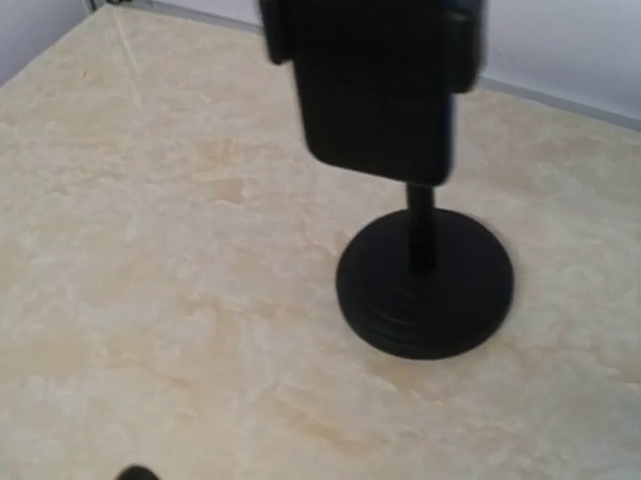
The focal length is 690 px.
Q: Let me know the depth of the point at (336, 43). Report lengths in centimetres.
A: It's about 26.9 cm away.
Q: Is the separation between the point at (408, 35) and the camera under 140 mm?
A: No.
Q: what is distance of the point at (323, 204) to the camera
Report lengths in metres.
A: Close to 0.502 m.
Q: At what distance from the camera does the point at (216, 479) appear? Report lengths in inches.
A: Somewhere near 14.7 in.
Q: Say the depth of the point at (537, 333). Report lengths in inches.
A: 16.1 in, roughly.
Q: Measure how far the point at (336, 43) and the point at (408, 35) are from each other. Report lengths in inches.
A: Estimated: 1.3 in.
